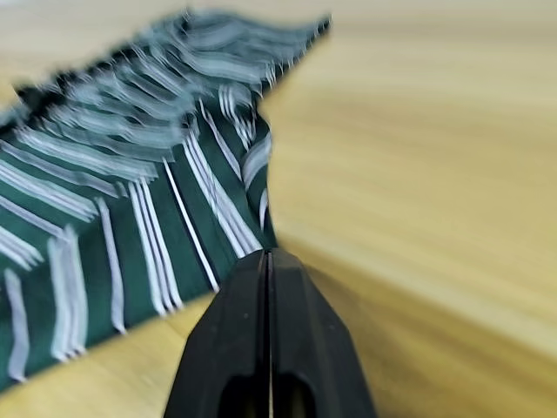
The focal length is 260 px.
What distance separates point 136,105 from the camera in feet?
0.743

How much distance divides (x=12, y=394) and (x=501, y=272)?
221 millimetres

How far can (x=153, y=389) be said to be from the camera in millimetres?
114

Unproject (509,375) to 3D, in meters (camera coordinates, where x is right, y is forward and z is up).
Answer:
(0.077, 0.086, -0.050)

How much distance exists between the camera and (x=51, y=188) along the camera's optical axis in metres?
0.188

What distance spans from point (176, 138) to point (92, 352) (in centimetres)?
12.7

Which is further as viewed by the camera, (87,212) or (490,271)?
(87,212)

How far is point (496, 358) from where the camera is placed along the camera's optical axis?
0.293 feet

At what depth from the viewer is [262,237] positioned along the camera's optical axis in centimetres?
12.2

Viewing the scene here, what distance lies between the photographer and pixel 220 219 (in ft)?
0.439

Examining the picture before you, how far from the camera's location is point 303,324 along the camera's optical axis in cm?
6.3

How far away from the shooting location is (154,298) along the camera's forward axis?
4.84 inches

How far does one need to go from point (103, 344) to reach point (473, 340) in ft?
0.495

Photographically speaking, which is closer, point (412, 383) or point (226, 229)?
point (412, 383)

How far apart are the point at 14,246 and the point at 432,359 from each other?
224 millimetres

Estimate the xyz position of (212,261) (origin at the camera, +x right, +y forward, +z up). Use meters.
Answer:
(-0.031, 0.124, -0.017)

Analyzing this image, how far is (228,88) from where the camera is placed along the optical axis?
0.617 feet

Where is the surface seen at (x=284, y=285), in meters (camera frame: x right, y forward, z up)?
(0.002, 0.073, -0.017)

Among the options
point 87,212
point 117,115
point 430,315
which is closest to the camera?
point 430,315

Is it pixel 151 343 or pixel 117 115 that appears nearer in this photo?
pixel 151 343

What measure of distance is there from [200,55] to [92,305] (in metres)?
0.228

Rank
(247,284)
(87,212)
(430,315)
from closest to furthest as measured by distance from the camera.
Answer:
1. (247,284)
2. (430,315)
3. (87,212)
